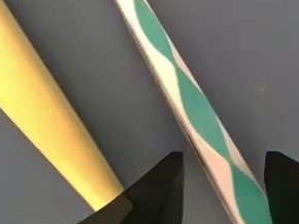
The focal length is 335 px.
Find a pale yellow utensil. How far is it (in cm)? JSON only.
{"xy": [4, 72], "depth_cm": 9.1}
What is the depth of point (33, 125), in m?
0.09
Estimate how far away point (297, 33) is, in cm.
11.0
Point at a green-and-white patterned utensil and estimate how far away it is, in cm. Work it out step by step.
Pixel: (185, 108)
Edges: (172, 108), (203, 92)
Apparent size = sqrt((203 - 172)**2 + (108 - 92)**2) = 35 px
True size ~ 1.1 cm
Distance = focal length * true size / apparent size = 335 * 1.1 / 35 = 10.5 cm
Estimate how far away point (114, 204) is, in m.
0.07
